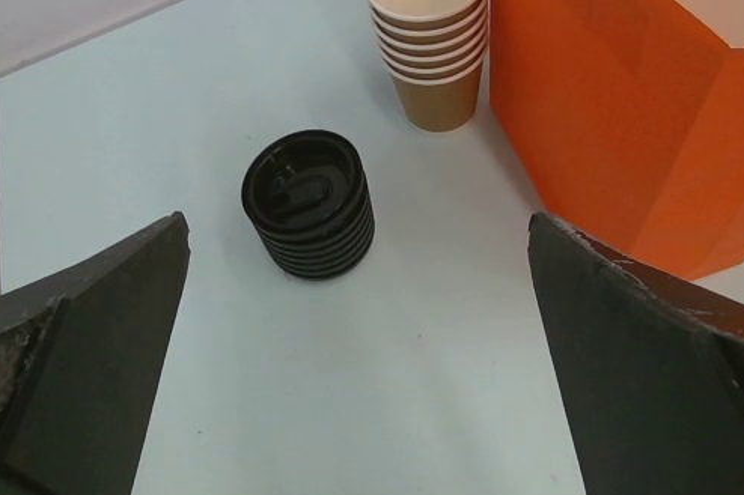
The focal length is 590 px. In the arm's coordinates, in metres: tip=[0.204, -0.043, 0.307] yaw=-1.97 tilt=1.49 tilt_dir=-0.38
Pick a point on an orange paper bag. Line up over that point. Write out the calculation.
Orange paper bag: pixel (679, 85)
Where the gripper would land: (444, 436)
Gap right in the picture ≈ 0.121 m
Gap up in the picture ≈ 0.090 m
Picture right, in the arm's axes = (cos(yaw), sin(yaw)) = (cos(-1.97), sin(-1.97)) = (-0.389, -0.921)
Picture up, in the arm's axes = (-sin(yaw), cos(yaw)) = (0.921, -0.389)
Move = gap right · picture right + gap up · picture up = 0.121 · (-0.389, -0.921) + 0.090 · (0.921, -0.389) = (0.036, -0.146) m
New position = tip + move = (0.204, -0.043) + (0.036, -0.146) = (0.240, -0.189) m
Length of the move = √(0.036² + (-0.146)²) = 0.150 m
Lined up to begin with (within 0.02 m)? 0.150 ≥ 0.02, so no
